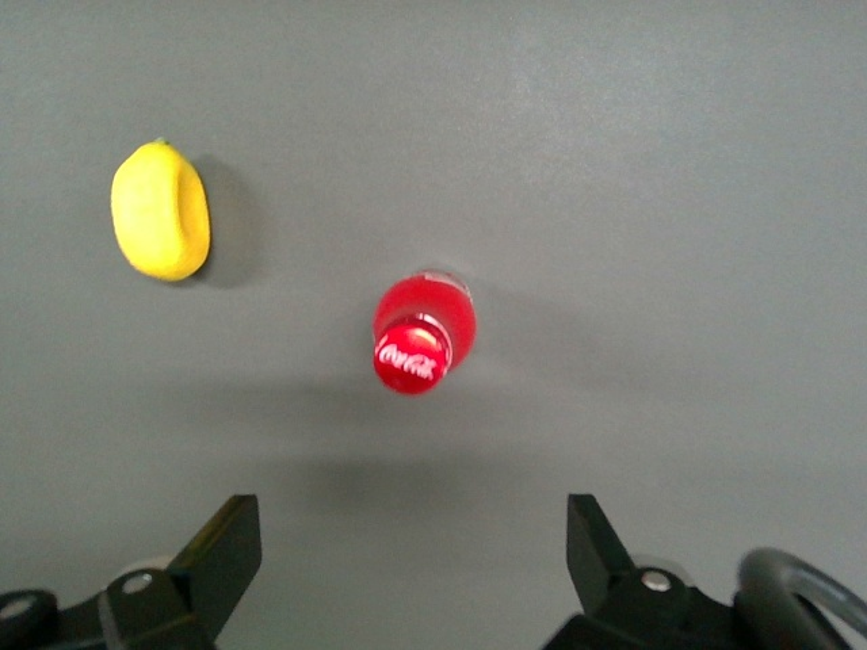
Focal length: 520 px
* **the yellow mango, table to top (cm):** 5
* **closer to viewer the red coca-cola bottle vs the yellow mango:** red coca-cola bottle
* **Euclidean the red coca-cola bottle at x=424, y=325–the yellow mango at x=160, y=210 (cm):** 22
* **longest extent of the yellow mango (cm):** 8
